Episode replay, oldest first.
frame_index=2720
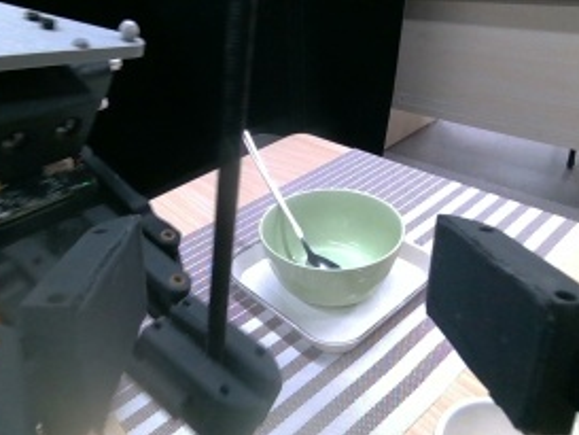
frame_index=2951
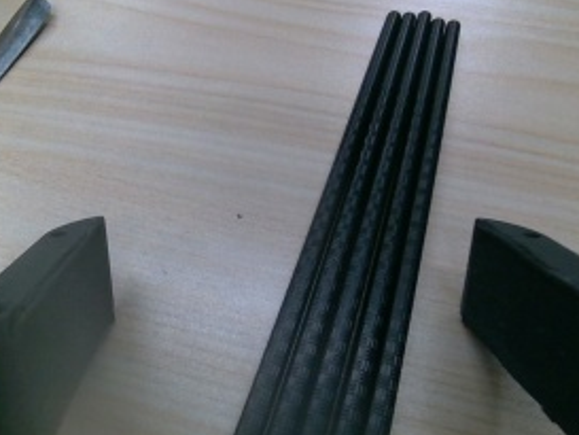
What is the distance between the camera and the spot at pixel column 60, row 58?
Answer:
Close to 136mm.
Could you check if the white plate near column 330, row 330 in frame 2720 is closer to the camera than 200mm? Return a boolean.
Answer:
false
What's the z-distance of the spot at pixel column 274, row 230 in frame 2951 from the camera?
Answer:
Maybe 113mm.
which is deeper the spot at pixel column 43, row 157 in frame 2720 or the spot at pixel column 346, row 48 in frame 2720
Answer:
I think the spot at pixel column 346, row 48 in frame 2720.
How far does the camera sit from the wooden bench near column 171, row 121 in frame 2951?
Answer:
127mm.
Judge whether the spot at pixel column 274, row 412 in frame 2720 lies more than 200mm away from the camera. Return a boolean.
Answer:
true
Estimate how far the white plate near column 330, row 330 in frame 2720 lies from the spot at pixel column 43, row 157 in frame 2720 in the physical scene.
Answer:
Around 289mm.
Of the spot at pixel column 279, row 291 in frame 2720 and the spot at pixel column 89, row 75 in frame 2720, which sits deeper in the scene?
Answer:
The spot at pixel column 279, row 291 in frame 2720.
